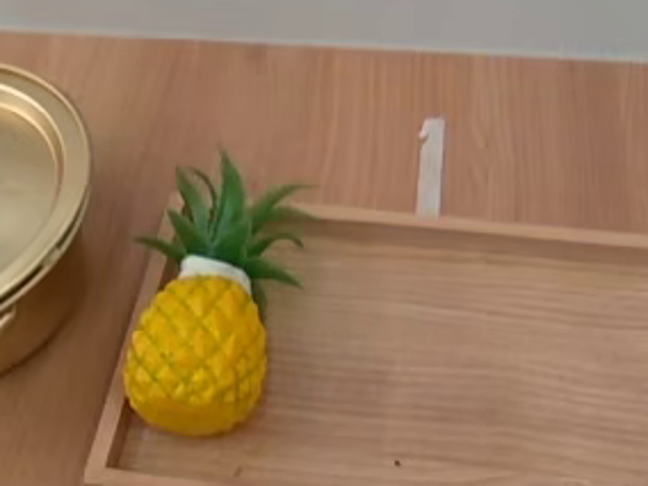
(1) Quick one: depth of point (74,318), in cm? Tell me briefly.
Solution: The camera sees point (74,318) at a depth of 43.3 cm.
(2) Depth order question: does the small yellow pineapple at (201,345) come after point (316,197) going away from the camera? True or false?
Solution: false
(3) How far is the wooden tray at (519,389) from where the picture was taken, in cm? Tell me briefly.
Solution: In camera coordinates, the wooden tray at (519,389) has a depth of 39.4 cm.
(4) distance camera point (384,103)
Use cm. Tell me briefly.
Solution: Point (384,103) is at a depth of 52.2 cm.
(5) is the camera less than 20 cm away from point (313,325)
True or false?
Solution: false
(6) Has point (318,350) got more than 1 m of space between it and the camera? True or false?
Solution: false
